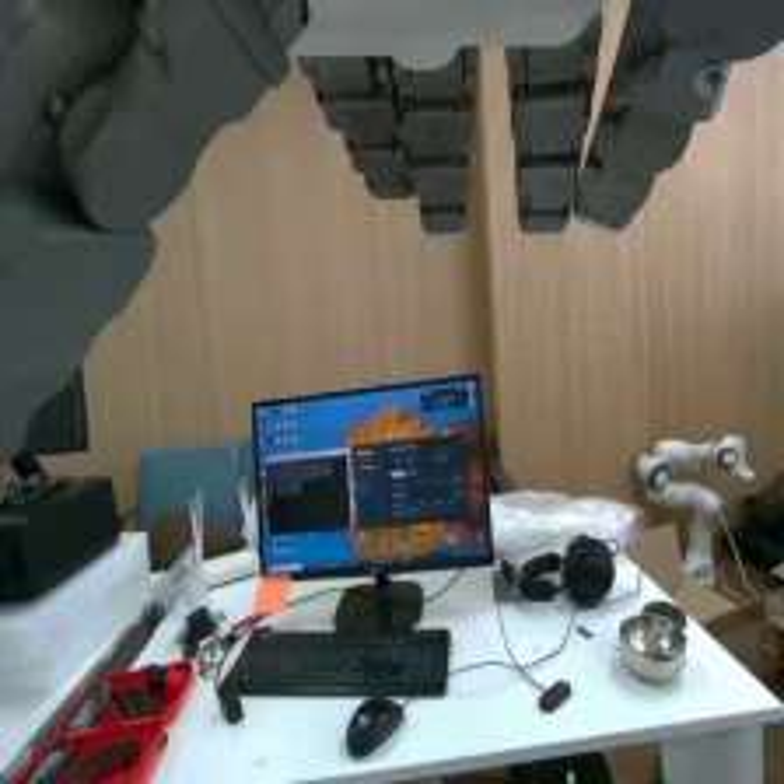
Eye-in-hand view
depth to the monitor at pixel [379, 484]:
1.113 metres
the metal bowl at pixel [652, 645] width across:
0.101 metres
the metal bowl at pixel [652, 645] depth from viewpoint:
0.841 metres
